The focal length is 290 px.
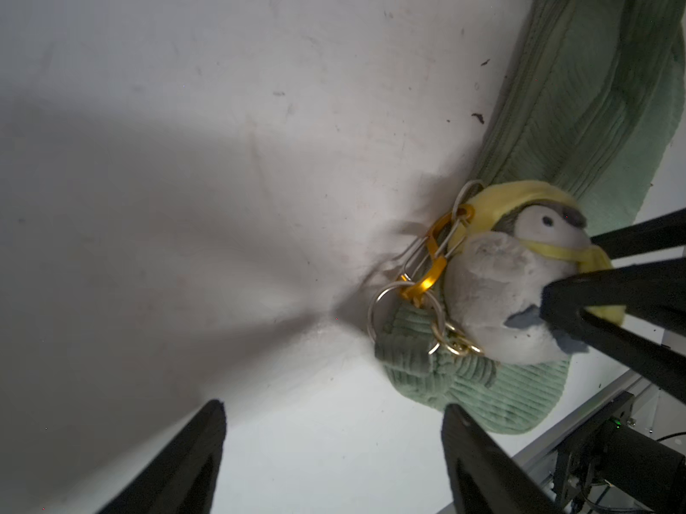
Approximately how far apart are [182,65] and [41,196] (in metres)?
0.048

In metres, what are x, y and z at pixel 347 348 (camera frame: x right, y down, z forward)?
(0.002, 0.039, 0.133)

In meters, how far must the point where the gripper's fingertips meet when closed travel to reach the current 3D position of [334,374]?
0.035

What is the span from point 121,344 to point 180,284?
0.023m

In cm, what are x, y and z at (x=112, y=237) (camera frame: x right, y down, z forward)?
(-6.4, -0.5, 7.8)

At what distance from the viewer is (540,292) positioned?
0.113 metres

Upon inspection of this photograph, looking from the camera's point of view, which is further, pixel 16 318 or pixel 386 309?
pixel 386 309

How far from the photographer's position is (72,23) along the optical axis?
0.066 metres

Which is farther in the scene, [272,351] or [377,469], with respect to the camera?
[377,469]

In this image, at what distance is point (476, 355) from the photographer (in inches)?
5.26

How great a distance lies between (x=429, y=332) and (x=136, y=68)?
128 millimetres

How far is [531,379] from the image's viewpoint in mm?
165

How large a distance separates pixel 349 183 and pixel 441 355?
3.03 inches

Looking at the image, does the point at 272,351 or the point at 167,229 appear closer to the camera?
the point at 167,229

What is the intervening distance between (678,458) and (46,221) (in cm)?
51.9

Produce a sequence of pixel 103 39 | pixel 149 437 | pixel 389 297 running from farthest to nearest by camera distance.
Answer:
pixel 389 297, pixel 149 437, pixel 103 39

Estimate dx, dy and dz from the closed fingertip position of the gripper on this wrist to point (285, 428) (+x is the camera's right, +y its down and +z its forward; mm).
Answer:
(-22, 20, 27)

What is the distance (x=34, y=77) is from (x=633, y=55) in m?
0.258

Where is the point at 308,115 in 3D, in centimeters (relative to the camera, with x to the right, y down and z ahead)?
(-1.2, -4.6, 10.0)

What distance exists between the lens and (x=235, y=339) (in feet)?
0.340

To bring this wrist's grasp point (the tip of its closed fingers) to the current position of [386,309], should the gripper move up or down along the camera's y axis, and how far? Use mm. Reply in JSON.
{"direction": "up", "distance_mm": 25}

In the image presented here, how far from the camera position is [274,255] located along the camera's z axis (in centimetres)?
10.4

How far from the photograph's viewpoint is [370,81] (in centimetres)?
11.0

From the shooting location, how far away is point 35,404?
7.7cm

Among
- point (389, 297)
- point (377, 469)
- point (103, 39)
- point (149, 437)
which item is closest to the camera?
point (103, 39)

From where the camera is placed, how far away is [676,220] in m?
0.107

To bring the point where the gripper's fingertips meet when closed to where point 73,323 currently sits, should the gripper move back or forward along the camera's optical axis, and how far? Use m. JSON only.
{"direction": "back", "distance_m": 0.018}
